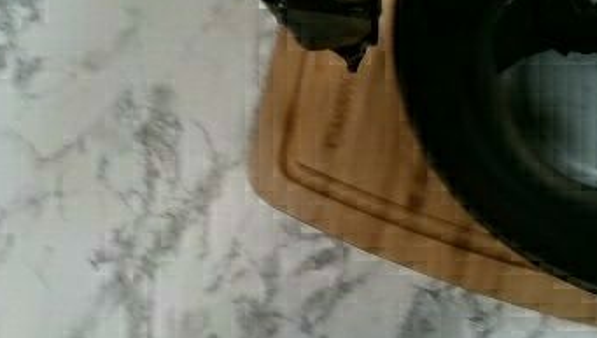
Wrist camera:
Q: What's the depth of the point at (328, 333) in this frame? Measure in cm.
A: 25.8 cm
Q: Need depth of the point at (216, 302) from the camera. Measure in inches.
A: 10.9 in
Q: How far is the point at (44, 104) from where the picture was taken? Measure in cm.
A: 32.7 cm
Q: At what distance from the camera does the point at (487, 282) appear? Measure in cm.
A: 22.0 cm
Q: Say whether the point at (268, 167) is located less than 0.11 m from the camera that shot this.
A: No
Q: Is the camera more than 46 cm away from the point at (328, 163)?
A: No
